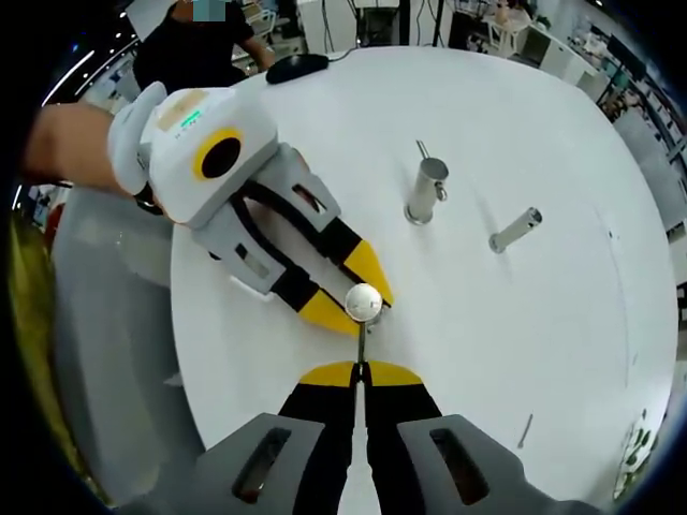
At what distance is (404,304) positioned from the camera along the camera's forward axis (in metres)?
0.17

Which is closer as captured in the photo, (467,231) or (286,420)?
(286,420)

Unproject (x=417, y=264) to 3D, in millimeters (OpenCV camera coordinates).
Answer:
(50, 2, 181)

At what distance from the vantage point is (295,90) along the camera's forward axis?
26.5 cm

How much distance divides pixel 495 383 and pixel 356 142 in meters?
0.27

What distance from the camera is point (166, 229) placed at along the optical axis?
0.22 metres

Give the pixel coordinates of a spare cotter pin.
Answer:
[525, 430]

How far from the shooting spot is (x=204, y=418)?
0.496 ft

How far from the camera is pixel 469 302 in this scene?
0.17 m

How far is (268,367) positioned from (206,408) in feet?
0.32

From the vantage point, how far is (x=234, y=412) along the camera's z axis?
0.15 meters

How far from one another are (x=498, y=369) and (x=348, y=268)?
155mm

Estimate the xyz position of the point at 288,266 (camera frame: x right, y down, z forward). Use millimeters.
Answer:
(-41, 3, 134)

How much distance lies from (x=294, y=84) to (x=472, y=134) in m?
0.28

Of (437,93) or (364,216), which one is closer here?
(364,216)

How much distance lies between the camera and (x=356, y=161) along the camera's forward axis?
214 mm

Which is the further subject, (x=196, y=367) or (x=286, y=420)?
(x=196, y=367)

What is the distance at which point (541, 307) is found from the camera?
160mm
